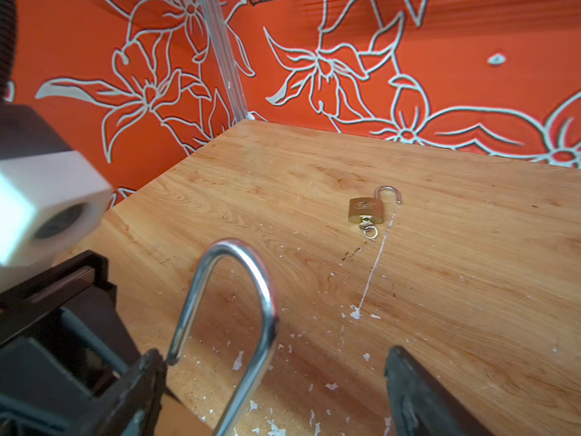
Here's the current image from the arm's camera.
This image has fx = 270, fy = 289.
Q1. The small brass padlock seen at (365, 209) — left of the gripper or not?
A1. no

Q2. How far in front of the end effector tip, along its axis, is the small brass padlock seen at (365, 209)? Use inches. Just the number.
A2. 11.6

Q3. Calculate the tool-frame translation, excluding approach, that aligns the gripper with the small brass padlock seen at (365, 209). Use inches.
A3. right by 5.5 / down by 3.7

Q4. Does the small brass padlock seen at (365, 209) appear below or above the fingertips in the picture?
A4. above

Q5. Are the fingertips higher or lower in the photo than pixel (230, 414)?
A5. higher

